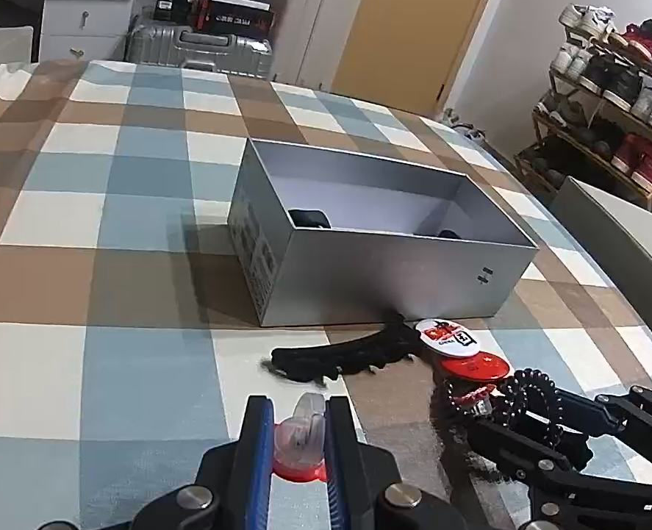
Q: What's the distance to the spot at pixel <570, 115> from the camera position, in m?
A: 1.524 m
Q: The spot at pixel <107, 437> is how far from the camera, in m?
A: 0.157 m
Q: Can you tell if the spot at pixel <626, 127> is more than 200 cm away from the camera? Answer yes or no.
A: No
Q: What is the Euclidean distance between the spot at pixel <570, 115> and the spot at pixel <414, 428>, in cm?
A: 173.4 cm
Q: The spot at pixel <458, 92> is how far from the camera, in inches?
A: 97.0 in
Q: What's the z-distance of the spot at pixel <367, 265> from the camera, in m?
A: 0.235 m
